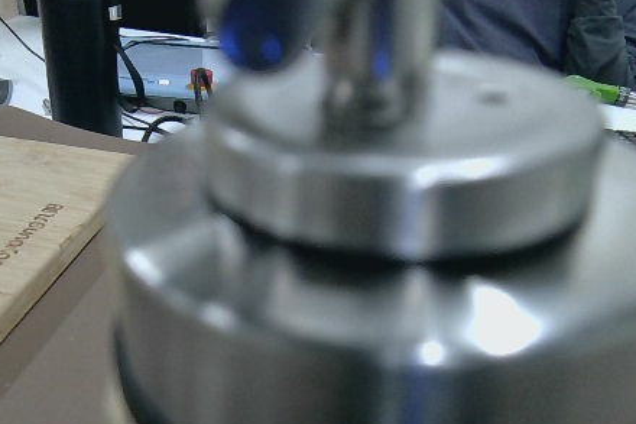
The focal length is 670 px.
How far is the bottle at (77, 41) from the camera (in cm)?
64.1
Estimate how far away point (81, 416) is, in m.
0.287
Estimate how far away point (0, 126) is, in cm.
51.1
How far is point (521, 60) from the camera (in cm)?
126.6
